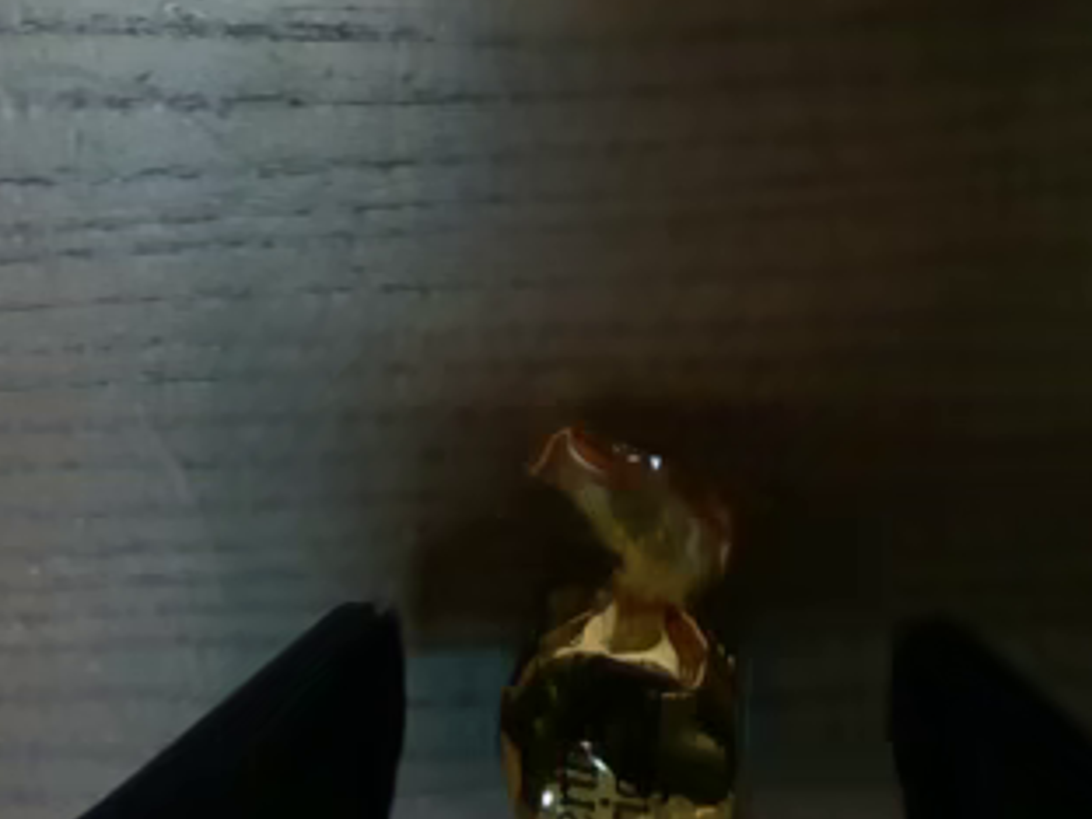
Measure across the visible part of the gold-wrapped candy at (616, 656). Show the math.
Real size: about 1.6 cm
Opposite edges: (530, 656), (726, 656)
Size in pixels = 726 - 530 = 196 px
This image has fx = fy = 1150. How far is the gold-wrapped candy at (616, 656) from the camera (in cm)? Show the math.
Distance = focal length * real size / size in pixels = 1150 * 1.6 / 196 = 9.4 cm
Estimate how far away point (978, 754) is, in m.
0.080
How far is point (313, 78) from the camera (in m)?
0.094
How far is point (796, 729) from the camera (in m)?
0.073
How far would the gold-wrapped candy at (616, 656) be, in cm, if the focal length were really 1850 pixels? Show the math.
Distance = focal length * real size / size in pixels = 1850 * 1.6 / 196 = 15.1 cm
